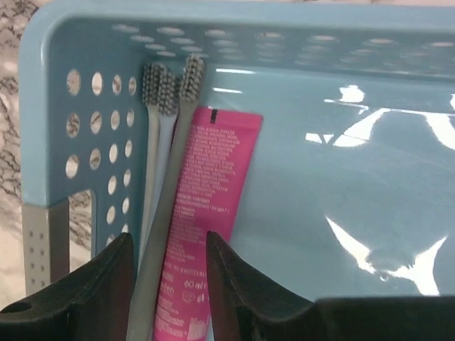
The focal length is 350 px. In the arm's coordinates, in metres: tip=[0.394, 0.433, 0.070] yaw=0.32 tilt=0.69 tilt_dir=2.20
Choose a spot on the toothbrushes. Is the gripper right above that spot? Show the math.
Toothbrushes: at (167, 180)
Going straight down, the gripper lands at: (184, 223)
Offset right in the image ≈ -0.009 m
Offset up in the image ≈ 0.021 m
Image right, in the arm's axes = (cos(yaw), sin(yaw)) = (cos(0.32), sin(0.32)) = (0.949, 0.315)
Image up, in the arm's axes = (-sin(yaw), cos(yaw)) = (-0.315, 0.949)
Move = offset right × image right + offset up × image up = -0.009 × (0.949, 0.315) + 0.021 × (-0.315, 0.949) = (-0.015, 0.017) m
Goal = tip + move = (0.394, 0.433) + (-0.015, 0.017) = (0.379, 0.450) m
Distance to move = √((-0.015)² + 0.017²) = 0.023 m
Lined up (within 0.02 m)? 0.023 ≥ 0.02, so no
